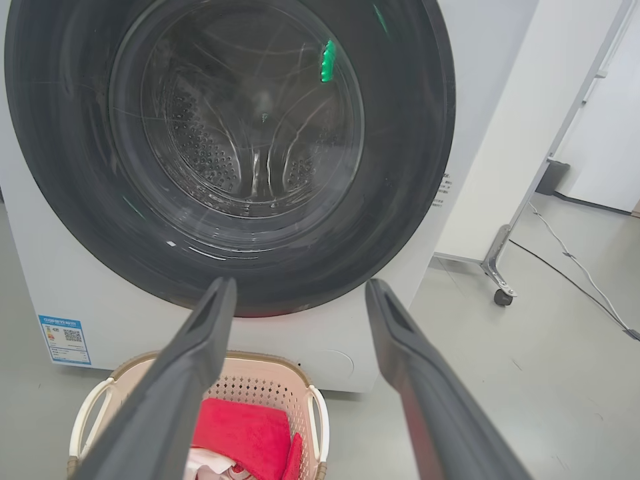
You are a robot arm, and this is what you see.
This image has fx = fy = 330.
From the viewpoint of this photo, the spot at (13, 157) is 12 inches away.
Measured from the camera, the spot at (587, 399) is 27 inches away.
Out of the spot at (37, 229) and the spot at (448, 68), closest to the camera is the spot at (448, 68).
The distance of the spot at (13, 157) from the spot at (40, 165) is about 2 inches.
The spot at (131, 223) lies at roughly 14 inches from the camera.
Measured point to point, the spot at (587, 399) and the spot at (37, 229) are 41 inches apart.
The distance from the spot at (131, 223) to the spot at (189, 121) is 5 inches.
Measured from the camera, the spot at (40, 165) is 11 inches away.
